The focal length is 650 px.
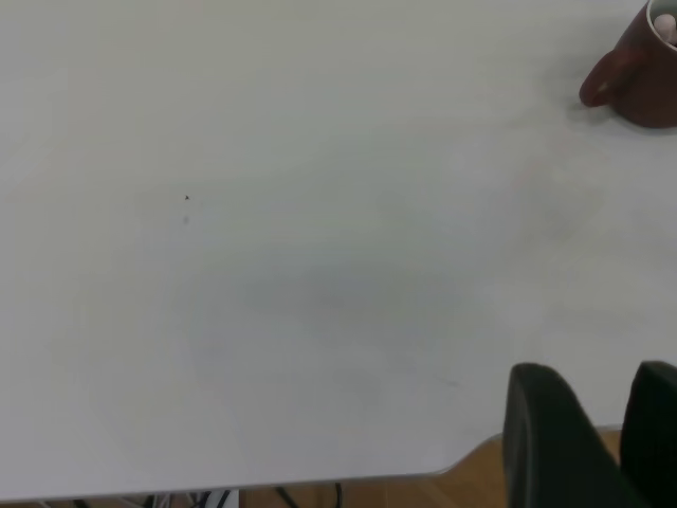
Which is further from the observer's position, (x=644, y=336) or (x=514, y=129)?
(x=514, y=129)

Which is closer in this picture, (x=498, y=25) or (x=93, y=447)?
(x=93, y=447)

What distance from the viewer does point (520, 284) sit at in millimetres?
512

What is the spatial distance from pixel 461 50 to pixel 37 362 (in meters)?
0.449

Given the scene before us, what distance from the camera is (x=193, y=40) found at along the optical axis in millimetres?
608

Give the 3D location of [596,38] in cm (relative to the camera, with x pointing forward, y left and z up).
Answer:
(61.3, -23.4, 20.9)

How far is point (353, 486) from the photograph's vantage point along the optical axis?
0.479 m

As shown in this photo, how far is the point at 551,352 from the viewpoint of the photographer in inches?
19.28

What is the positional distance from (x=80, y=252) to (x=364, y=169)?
0.788 feet

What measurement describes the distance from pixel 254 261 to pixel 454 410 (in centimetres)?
19.2

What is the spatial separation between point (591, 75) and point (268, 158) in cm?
27.9

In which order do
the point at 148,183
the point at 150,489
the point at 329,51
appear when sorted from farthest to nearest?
the point at 329,51 → the point at 148,183 → the point at 150,489

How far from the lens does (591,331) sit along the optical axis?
19.55 inches

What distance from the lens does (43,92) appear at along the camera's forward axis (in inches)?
22.95

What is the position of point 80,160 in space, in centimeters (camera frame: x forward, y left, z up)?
(55.5, 22.5, 8.6)

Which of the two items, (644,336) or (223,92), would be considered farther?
(223,92)

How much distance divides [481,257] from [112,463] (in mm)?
314

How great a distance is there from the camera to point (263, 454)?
0.458 metres

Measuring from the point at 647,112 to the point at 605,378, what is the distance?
236 mm

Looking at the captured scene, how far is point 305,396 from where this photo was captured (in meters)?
0.475

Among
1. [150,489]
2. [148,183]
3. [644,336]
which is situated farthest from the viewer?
[148,183]

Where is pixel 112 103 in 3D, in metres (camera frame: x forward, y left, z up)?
(0.579, 0.206, 0.141)

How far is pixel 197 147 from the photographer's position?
1.840 ft
